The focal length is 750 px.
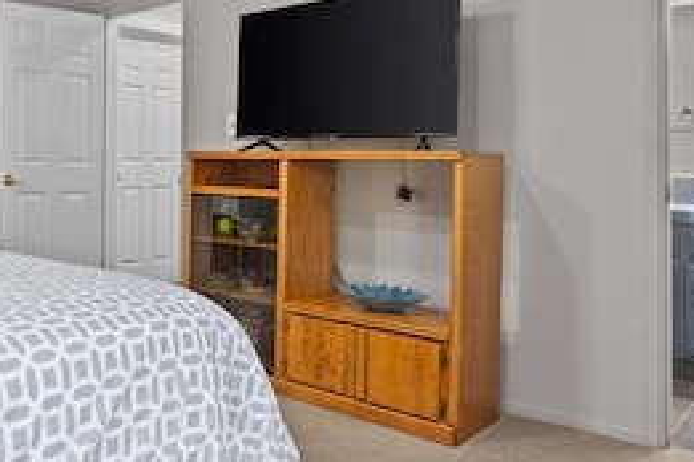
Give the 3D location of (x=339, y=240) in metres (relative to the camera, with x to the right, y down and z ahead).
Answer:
(-0.07, 0.04, 3.98)

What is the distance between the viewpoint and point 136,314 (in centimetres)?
160

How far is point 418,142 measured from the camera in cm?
356

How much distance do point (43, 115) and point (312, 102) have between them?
74.0 inches

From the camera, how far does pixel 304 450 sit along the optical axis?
9.67ft

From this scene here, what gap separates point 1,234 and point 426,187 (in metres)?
2.51

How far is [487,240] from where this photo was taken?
337cm

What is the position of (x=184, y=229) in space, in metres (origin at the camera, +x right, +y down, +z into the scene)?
(-0.88, -0.01, 3.95)

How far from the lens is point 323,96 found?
3623 millimetres

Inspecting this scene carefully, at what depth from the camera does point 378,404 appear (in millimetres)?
3321

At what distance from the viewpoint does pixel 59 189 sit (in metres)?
4.57

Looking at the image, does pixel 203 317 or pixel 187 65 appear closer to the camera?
pixel 203 317

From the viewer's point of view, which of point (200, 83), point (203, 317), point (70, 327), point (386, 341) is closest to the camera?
point (70, 327)

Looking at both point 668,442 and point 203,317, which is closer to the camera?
point 203,317

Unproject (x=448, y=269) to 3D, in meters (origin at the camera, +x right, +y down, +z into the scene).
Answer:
(0.42, 0.16, 3.69)

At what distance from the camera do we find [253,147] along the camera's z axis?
395 cm

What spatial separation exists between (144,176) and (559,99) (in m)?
2.85

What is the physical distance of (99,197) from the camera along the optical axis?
4836 millimetres

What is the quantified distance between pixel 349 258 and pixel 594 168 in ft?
3.97

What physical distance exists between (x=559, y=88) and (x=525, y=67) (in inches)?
6.8

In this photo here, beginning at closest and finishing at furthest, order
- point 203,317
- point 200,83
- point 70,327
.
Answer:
point 70,327
point 203,317
point 200,83

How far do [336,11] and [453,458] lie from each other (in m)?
1.98

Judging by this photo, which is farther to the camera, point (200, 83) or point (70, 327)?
point (200, 83)
